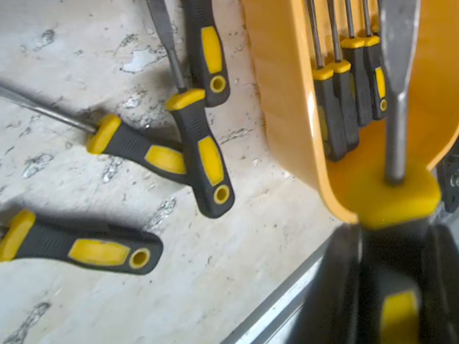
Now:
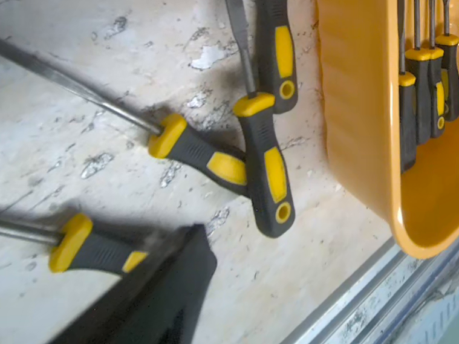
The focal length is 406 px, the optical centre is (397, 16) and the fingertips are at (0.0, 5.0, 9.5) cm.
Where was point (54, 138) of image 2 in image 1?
out of view
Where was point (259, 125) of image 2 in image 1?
[190, 117]
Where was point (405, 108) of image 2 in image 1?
[343, 92]
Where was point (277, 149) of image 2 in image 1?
[211, 137]
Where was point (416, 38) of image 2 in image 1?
[351, 28]
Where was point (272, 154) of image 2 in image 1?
[205, 142]
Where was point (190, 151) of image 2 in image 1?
[126, 145]
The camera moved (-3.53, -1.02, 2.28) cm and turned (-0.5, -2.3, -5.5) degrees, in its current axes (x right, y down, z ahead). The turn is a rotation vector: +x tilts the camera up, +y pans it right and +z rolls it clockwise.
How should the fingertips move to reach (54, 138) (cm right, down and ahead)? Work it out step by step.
Match in image 1: out of view, so can't triangulate
Depth ≈ 14.2 cm
Right of the camera ≈ -12.0 cm
Down from the camera ≈ 4.0 cm
From the fingertips = (right, down, depth) - fingertips = (-12.0, 4.0, 14.2) - (0.0, 5.0, 9.5) = (-12.0, -1.0, 4.7) cm
Between the fingers? no
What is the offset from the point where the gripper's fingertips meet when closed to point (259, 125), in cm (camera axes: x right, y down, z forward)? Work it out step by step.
Match in image 1: (190, 117)
Lens distortion: small
Corrected for the turn = (190, 117) rotated by (0.5, 2.3, 5.5) degrees = (202, 92)
Parallax in x = 202 - 259 = -57 px
Pixels from centre = 202 - 397 = -195 px
Depth = (focal length × move right - pixels from centre × move ahead) / parallax = (406 × (-3.53) - (-195) × 2.28) / (-57) = (-1433.18 - (-444.6)) / (-57) = -988.58 / (-57) = 17.3 cm
Right of the camera ≈ -5.9 cm
Down from the camera ≈ 4.3 cm
From the fingertips = (right, down, depth) - fingertips = (-5.9, 4.3, 17.3) - (0.0, 5.0, 9.5) = (-5.9, -0.7, 7.8) cm
Between the fingers? no
